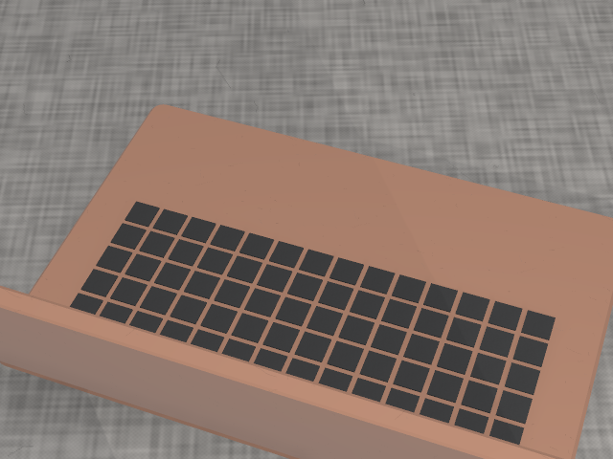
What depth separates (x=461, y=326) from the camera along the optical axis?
637 mm

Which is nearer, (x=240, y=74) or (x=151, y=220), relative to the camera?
(x=151, y=220)

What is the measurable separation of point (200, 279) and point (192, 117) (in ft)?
0.456

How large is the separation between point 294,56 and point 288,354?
10.40 inches

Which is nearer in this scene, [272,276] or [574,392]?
[574,392]

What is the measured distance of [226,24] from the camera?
83.3cm

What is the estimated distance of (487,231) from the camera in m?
0.683

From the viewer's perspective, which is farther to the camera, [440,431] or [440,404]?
[440,404]

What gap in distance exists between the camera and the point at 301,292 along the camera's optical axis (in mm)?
654

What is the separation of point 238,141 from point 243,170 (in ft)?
0.089

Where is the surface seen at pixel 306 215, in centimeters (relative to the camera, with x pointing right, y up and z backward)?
(0.0, 0.9, -69.4)

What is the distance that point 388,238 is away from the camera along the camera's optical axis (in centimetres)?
68.1

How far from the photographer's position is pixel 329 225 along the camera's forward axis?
688 millimetres

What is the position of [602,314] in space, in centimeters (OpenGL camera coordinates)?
(16.8, -4.8, -64.2)

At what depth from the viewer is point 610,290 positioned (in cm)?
65.3

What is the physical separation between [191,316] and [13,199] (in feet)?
0.524

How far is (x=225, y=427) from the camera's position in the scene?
1.866ft

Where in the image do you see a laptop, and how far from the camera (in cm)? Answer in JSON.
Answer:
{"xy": [321, 300], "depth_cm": 65.0}
